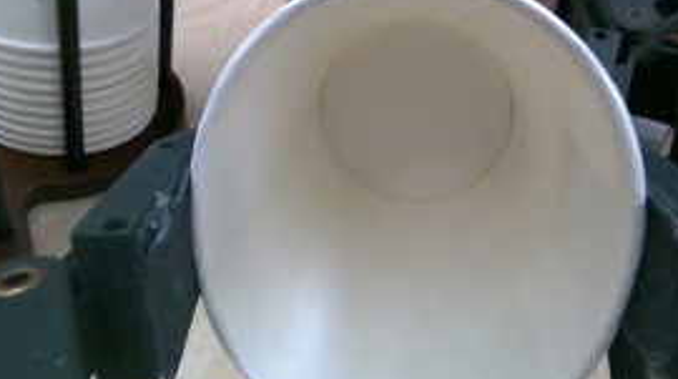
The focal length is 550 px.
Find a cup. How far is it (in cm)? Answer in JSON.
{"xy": [418, 204], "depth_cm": 13.5}
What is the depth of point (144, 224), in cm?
6.9
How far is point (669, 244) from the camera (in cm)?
7.1
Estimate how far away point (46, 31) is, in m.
0.178
